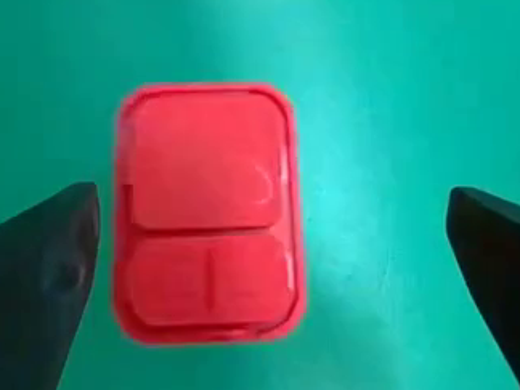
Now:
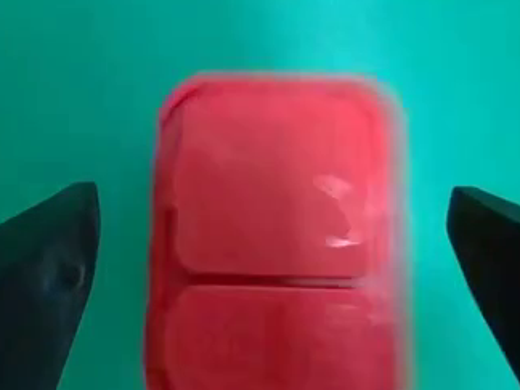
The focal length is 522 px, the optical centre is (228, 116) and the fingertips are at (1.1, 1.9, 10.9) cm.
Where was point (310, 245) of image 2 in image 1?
[234, 204]
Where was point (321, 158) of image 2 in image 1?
[244, 142]
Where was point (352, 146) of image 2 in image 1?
[267, 133]
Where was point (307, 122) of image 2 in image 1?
[232, 116]
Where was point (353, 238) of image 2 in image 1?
[265, 198]
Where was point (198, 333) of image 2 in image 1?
[153, 273]
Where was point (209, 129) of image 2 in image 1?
[157, 123]
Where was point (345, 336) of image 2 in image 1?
[260, 268]
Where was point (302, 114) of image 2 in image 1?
[228, 110]
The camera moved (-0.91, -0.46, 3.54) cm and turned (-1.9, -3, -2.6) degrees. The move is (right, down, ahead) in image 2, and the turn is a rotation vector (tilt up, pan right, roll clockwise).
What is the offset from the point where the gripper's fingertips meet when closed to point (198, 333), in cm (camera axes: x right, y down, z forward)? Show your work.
Same point in image 1: (153, 273)
Lens distortion: small
Corrected for the turn = (153, 273) rotated by (1.9, 3, 2.6) degrees = (175, 250)
Disparity in y = 250 - 333 = -83 px
Pixels from centre = 250 - 116 = 134 px
Depth = (focal length · move down - pixels from centre · move ahead) / disparity = (522 · (-0.46) - 134 · 3.54) / (-83) = (-240.12 - 474.36) / (-83) = -714.48 / (-83) = 8.6 cm
Right of the camera = (x - centre x) · depth / focal length = (198 - 228) · 8.6 / 522 = -0.5 cm
Down from the camera = (y - centre y) · depth / focal length = (333 - 116) · 8.6 / 522 = 3.6 cm
From the fingertips = (right, down, depth) - fingertips = (-0.5, 3.6, 8.6) - (1.1, 1.9, 10.9) = (-1.6, 1.7, -2.3) cm
Between the fingers? maybe
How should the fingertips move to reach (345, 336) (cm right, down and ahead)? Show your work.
Same point in image 1: (260, 268)
Lens distortion: small
Corrected for the turn = (260, 268) rotated by (1.9, 3, 2.6) degrees = (281, 252)
Disparity in y = 252 - 336 = -84 px
Pixels from centre = 252 - 116 = 136 px
Depth = (focal length · move down - pixels from centre · move ahead) / disparity = (522 · (-0.46) - 136 · 3.54) / (-84) = (-240.12 - 481.44) / (-84) = -721.56 / (-84) = 8.6 cm
Right of the camera = (x - centre x) · depth / focal length = (345 - 228) · 8.6 / 522 = 1.9 cm
Down from the camera = (y - centre y) · depth / focal length = (336 - 116) · 8.6 / 522 = 3.6 cm
From the fingertips = (right, down, depth) - fingertips = (1.9, 3.6, 8.6) - (1.1, 1.9, 10.9) = (0.8, 1.7, -2.3) cm
Between the fingers? maybe
